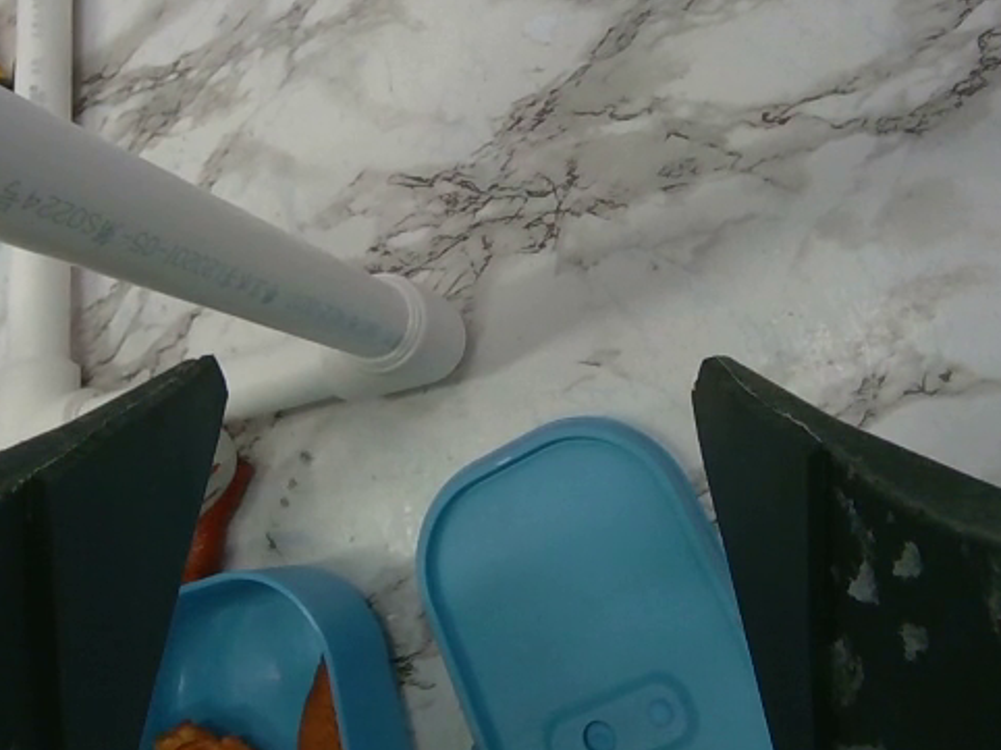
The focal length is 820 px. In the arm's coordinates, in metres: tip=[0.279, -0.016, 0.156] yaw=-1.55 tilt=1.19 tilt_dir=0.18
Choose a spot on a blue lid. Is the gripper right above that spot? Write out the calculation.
Blue lid: pixel (574, 572)
Where the gripper would land: (625, 438)
Error right in the picture: about -0.021 m
Error up in the picture: about -0.042 m
Picture right, in the arm's axes = (cos(yaw), sin(yaw)) = (cos(-1.55), sin(-1.55)) = (0.021, -1.000)
Picture up, in the arm's axes = (-sin(yaw), cos(yaw)) = (1.000, 0.021)
Move = error right * picture right + error up * picture up = -0.021 * (0.021, -1.000) + (-0.042) * (1.000, 0.021) = (-0.042, 0.020) m
Goal = tip + move = (0.279, -0.016) + (-0.042, 0.020) = (0.237, 0.004) m
Length of the move = sqrt((-0.042)^2 + 0.020^2) = 0.047 m
Lined up (within 0.02 m)? 0.047 >= 0.02, so no
